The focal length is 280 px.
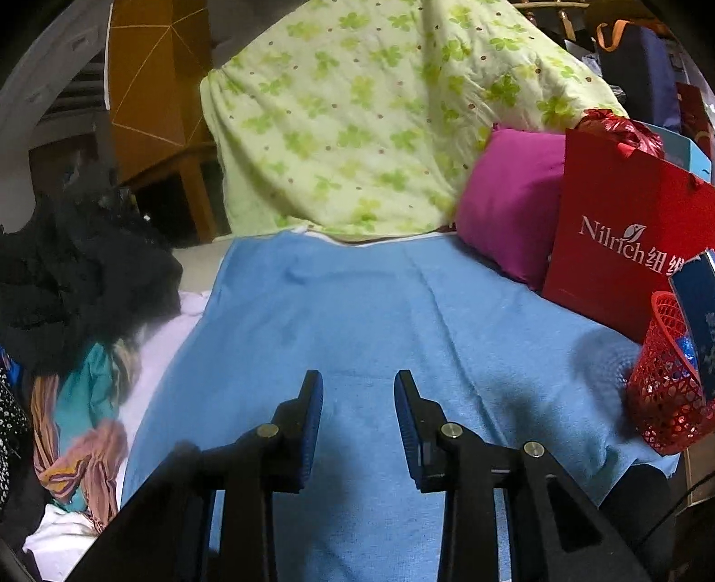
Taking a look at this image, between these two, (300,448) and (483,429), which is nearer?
(300,448)

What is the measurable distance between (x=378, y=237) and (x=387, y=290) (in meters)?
0.341

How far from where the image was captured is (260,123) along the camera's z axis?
88.7 centimetres

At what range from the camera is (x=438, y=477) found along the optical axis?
0.206ft

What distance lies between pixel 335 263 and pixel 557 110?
2.393 feet

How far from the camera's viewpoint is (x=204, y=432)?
0.317 m

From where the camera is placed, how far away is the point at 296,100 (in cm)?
86.7

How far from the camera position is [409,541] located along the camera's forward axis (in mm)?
179

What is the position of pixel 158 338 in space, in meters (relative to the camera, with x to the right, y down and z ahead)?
(-0.491, 0.111, 0.554)

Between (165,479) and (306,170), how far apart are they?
1007 mm

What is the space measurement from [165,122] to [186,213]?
0.379m

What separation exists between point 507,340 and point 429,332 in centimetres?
12.9

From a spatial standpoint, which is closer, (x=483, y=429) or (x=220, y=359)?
(x=483, y=429)

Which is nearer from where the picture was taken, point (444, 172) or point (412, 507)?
point (412, 507)

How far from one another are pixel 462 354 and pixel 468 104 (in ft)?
2.497

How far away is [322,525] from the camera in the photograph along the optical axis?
206 millimetres

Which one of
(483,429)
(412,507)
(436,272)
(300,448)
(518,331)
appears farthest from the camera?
(436,272)

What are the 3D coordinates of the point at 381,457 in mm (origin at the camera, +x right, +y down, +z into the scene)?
(27, 184, 270)

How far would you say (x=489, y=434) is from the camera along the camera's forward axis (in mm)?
264

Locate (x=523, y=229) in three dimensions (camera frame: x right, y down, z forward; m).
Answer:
(0.334, -0.129, 0.484)

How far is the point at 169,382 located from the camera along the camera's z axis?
40.5 centimetres

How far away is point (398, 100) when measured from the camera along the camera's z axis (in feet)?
2.835

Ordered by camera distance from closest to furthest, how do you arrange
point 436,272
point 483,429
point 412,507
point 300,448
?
point 300,448
point 412,507
point 483,429
point 436,272
